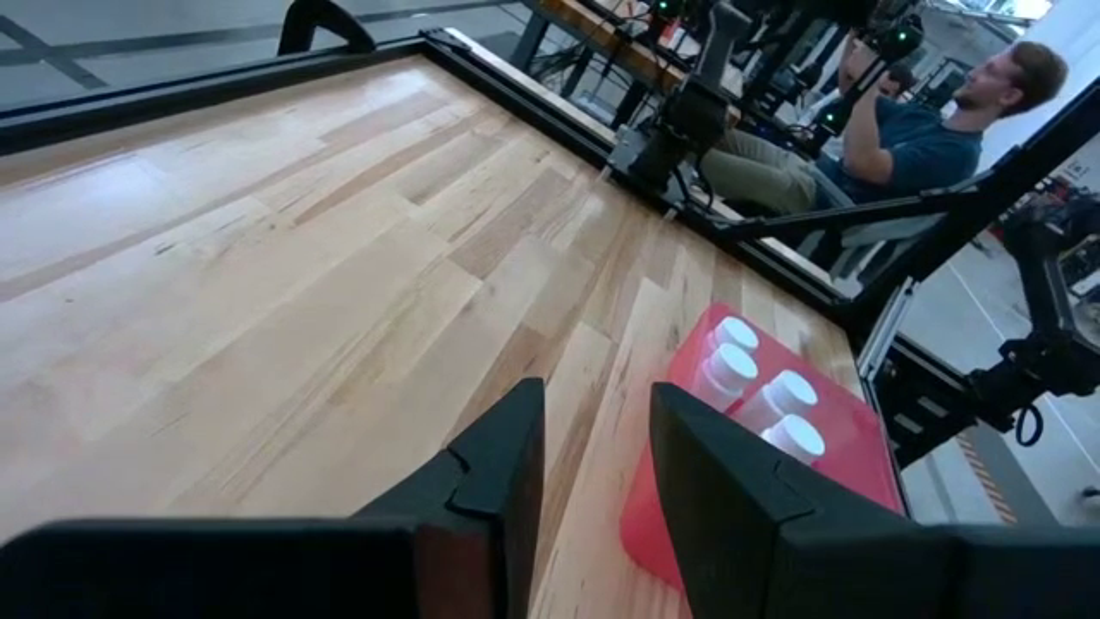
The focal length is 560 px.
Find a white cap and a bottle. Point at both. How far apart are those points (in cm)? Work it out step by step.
White cap: pixel (793, 394), depth ~ 44.6 cm
Bottle: pixel (724, 375), depth ~ 43.3 cm
Gap in the image plane ~ 6.2 cm
Depth gap = 44.6 - 43.3 = 1.3 cm
Distance = sqrt(gap in the image plane**2 + depth gap**2) = sqrt(6.2**2 + 1.3**2) = 6.3 cm
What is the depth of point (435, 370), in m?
0.379
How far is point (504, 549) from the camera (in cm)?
6.1
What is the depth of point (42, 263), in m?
0.298
